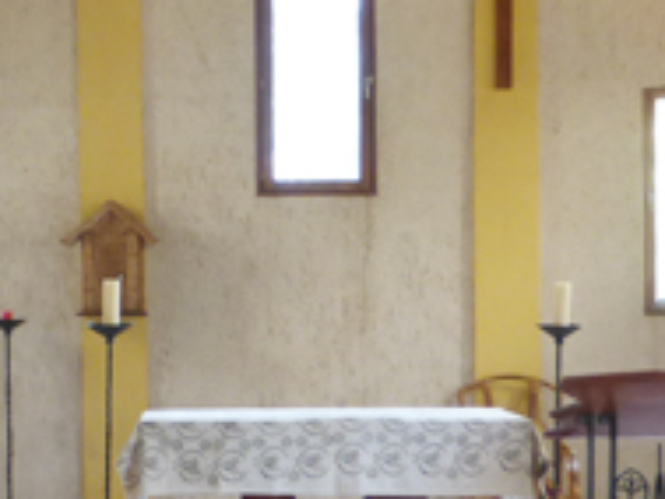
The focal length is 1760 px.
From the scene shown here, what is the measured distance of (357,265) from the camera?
9165 mm

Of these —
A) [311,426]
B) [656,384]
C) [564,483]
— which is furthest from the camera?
[564,483]

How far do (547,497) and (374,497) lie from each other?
2.25 m

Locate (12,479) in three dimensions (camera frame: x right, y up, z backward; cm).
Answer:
(-167, -120, -903)

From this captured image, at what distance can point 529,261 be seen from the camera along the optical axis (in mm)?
9183

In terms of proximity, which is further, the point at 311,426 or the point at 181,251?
the point at 181,251

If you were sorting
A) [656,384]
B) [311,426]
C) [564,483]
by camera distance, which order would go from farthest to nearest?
[564,483]
[311,426]
[656,384]

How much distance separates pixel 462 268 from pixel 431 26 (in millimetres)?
1280

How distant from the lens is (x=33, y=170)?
29.9ft

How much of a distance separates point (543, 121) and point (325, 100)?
1141mm

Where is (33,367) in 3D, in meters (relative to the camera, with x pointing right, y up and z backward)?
(-1.57, -0.62, -9.10)

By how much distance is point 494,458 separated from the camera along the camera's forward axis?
6.34 m

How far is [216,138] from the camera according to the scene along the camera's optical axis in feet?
30.1

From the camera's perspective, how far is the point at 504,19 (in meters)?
9.23

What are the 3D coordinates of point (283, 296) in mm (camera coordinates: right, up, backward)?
(-260, -249, -9137)

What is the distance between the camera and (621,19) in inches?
367

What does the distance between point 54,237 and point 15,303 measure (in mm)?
405

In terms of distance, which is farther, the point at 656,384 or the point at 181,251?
the point at 181,251

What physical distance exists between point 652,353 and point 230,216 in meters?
2.32

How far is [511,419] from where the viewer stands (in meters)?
6.36

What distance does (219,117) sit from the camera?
30.1ft

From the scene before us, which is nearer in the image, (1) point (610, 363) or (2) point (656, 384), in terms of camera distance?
(2) point (656, 384)

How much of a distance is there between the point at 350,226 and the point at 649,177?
158 centimetres
